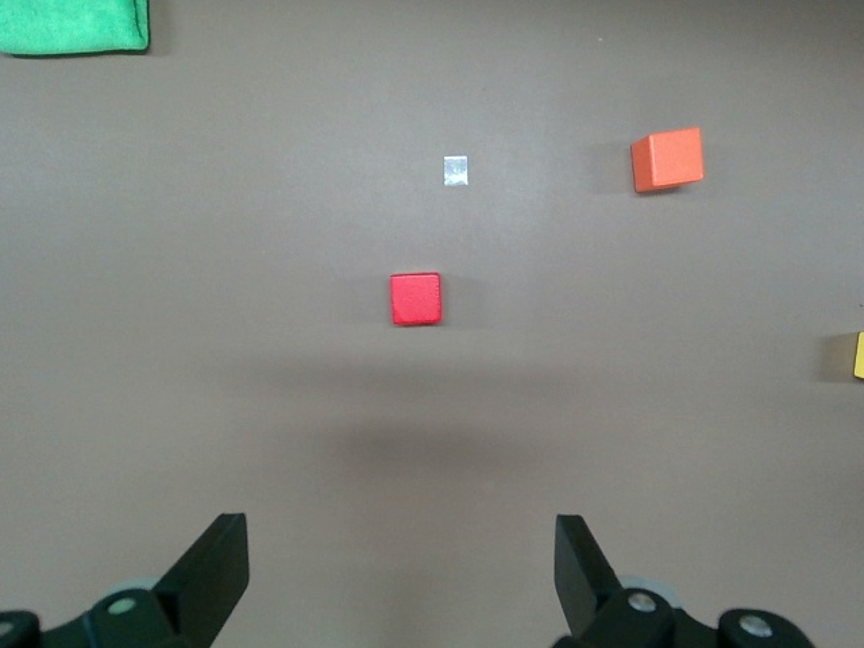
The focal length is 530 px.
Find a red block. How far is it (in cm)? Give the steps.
Position in the image: (415, 293)
Edge pixels: (415, 273), (417, 324)
Apparent size = sqrt((417 - 415)**2 + (324 - 273)**2) = 51 px
Real size ~ 5.1 cm
Distance from the camera = focal length * real size / apparent size = 530 * 5.1 / 51 = 53.0 cm
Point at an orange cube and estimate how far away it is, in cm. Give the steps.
Position in the image: (667, 158)
Edge pixels: (663, 133), (671, 186)
Apparent size = sqrt((671 - 663)**2 + (186 - 133)**2) = 54 px
Real size ~ 5.1 cm
Distance from the camera = focal length * real size / apparent size = 530 * 5.1 / 54 = 50.1 cm
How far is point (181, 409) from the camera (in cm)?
58.3
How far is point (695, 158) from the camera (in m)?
0.498
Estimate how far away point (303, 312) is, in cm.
56.7
